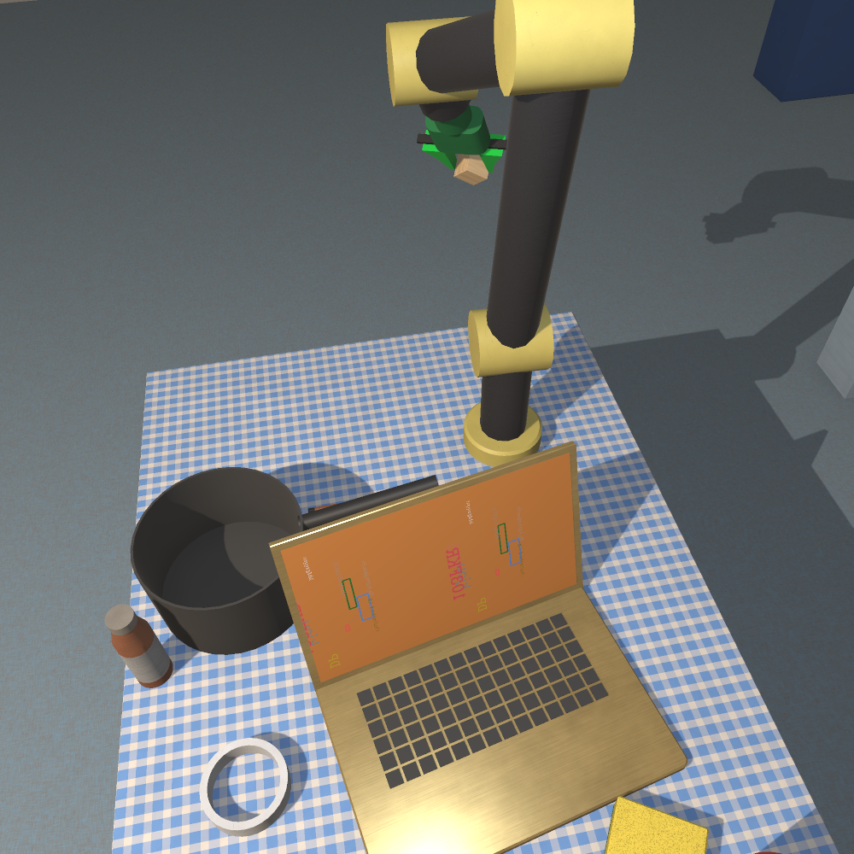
Next: the cube seen at [470, 169] or the point at [586, 693], which is closer to the camera? Answer: the point at [586, 693]
Next: the point at [287, 438] or the bottle seen at [138, 646], which is closer to the camera? Answer: the bottle seen at [138, 646]
At what distance from the camera does the laptop seen at [470, 663] appear? Answer: 90 centimetres
Find the distance between the point at [533, 578] and the camera. Answer: 93 centimetres
